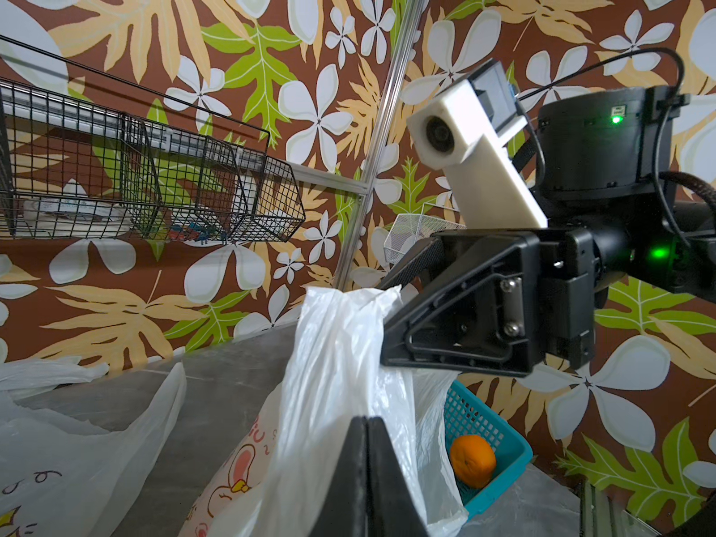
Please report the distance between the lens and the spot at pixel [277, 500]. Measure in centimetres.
It's roughly 9.4 centimetres from the lens.
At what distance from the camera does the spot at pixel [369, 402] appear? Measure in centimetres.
It's roughly 10.5 centimetres from the lens.
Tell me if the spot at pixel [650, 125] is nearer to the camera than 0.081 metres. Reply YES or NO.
NO
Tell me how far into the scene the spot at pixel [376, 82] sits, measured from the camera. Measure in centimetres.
The depth is 79.0 centimetres.
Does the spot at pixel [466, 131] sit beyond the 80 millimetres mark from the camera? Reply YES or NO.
YES
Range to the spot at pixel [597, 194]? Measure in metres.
Depth: 0.176 metres.
